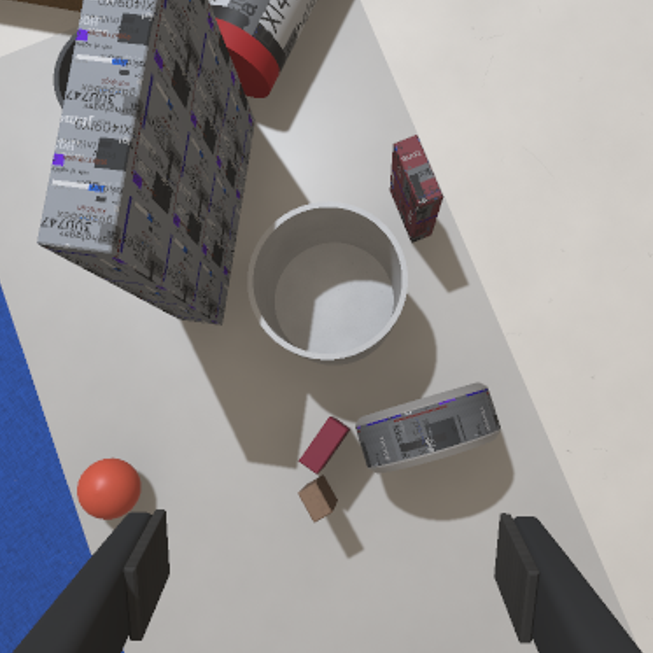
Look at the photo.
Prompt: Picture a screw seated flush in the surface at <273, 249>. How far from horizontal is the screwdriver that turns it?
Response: 2 deg

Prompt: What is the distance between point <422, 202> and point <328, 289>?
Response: 9.9 centimeters

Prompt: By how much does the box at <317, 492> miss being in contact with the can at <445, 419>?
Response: 3.0 centimeters

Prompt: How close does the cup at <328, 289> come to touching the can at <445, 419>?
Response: 3.5 centimeters

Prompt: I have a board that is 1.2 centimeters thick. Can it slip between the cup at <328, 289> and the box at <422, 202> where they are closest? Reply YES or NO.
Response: YES

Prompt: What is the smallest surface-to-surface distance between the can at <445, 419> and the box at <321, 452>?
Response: 0.4 centimeters

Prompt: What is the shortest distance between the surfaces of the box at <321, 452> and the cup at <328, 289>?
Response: 3.3 centimeters

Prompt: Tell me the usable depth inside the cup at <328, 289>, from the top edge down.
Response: 6.5 centimeters

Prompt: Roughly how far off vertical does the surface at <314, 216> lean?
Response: 3 deg

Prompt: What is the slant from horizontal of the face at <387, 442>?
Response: 39 deg

